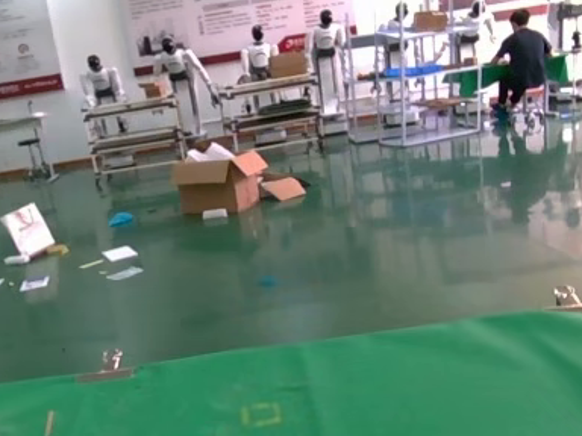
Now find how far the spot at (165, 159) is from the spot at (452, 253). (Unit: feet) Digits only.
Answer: 13.0
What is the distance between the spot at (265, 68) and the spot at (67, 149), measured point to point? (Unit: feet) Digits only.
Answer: 7.9
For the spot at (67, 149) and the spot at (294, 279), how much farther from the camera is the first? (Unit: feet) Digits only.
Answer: 10.7
